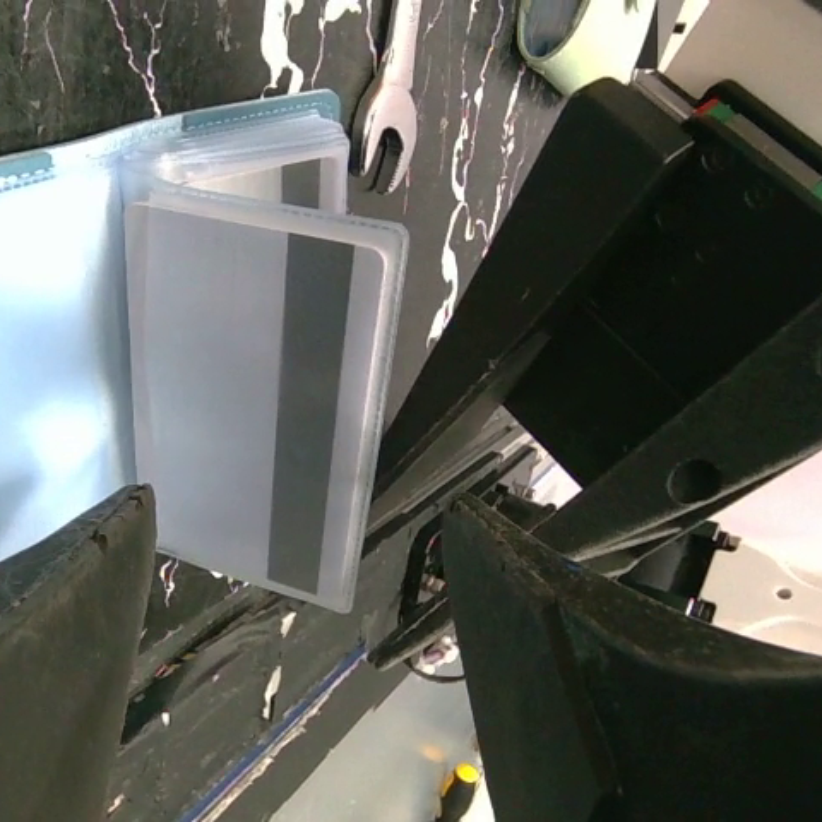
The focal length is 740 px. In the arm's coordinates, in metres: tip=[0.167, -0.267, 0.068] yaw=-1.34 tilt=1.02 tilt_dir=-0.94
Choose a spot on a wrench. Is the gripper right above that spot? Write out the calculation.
Wrench: at (387, 107)
Where the gripper would land: (155, 447)
Gap right in the picture: about 0.125 m
Gap up in the picture: about 0.057 m
Picture right, in the arm's axes = (cos(yaw), sin(yaw)) = (cos(-1.34), sin(-1.34)) = (0.229, -0.973)
Picture up, in the arm's axes = (-sin(yaw), cos(yaw)) = (0.973, 0.229)
Move = gap right * picture right + gap up * picture up = 0.125 * (0.229, -0.973) + 0.057 * (0.973, 0.229) = (0.084, -0.109) m
Goal = tip + move = (0.167, -0.267) + (0.084, -0.109) = (0.251, -0.376) m
Distance to move = sqrt(0.084^2 + (-0.109)^2) = 0.138 m
Lined up (within 0.02 m)? 0.138 >= 0.02, so no
